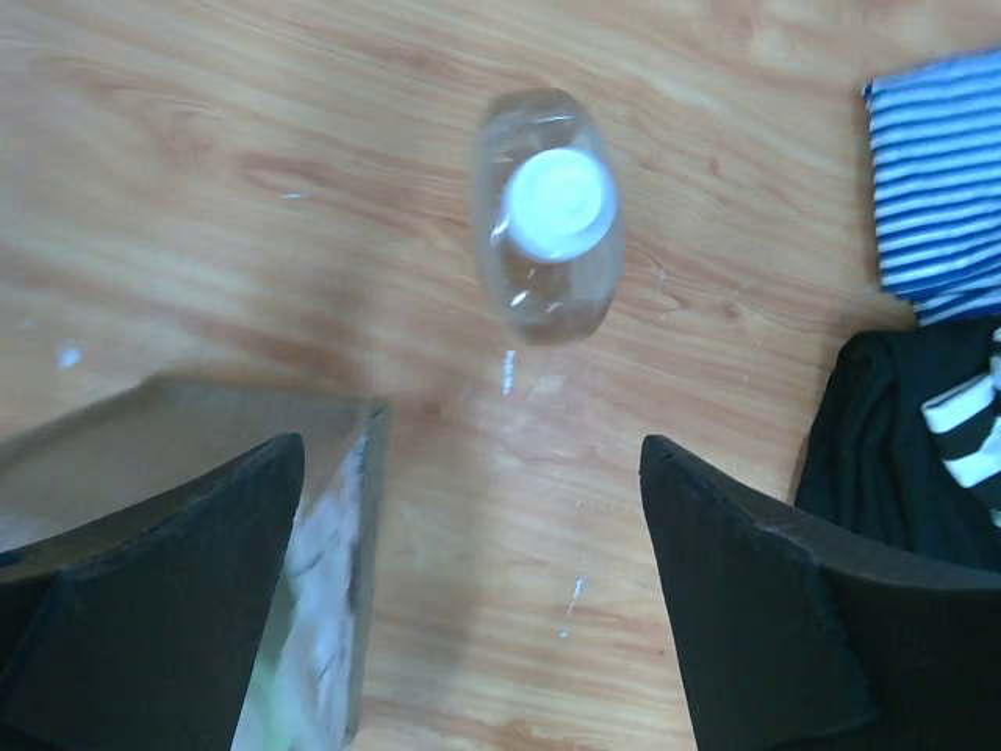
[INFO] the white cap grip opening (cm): 3.0
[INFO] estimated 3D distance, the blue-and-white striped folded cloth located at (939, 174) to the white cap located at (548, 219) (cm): 29.1
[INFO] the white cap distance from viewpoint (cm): 16.4
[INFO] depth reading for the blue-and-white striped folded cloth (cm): 33.0
